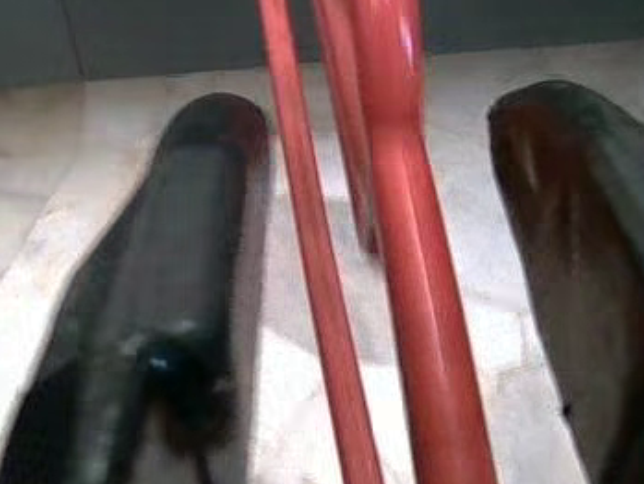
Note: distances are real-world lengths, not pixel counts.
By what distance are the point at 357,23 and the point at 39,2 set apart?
81.5cm

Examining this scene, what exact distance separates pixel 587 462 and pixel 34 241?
1079 millimetres

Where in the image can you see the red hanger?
[405, 183]

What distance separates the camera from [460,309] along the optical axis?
0.251ft

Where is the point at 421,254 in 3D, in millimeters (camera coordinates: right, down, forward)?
(10, 1, 77)

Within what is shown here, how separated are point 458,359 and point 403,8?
38mm

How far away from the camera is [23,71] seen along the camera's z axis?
33.66 inches

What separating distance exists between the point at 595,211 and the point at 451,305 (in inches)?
0.64

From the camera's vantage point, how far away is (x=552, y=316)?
0.08 meters

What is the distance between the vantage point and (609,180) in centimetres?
7.1

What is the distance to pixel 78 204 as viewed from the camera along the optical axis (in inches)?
43.78

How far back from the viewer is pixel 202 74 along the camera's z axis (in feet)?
3.09

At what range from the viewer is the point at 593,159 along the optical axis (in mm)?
73

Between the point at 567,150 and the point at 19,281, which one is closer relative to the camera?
the point at 567,150

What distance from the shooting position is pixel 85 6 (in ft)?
2.63

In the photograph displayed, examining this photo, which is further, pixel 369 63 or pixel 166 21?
pixel 166 21

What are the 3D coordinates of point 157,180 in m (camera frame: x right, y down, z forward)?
(-0.016, -0.006, 0.074)
